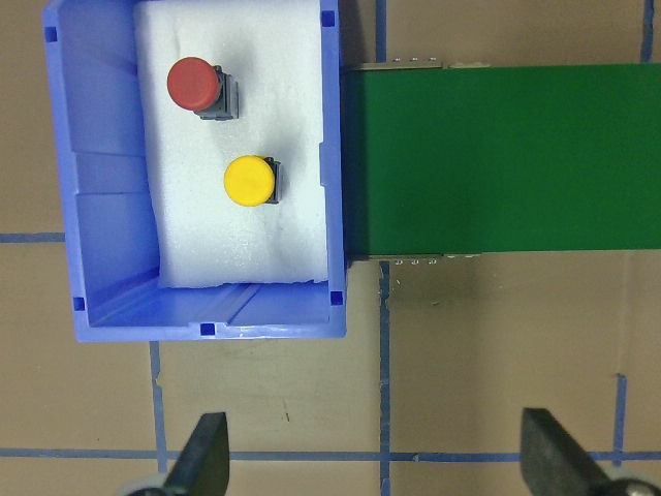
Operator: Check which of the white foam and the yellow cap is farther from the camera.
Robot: the white foam
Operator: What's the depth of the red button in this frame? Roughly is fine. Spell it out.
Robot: thirty-five centimetres
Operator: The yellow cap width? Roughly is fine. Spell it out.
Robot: four centimetres
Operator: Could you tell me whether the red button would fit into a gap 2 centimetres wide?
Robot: no
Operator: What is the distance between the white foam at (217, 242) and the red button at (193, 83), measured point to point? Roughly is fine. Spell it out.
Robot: fifteen centimetres
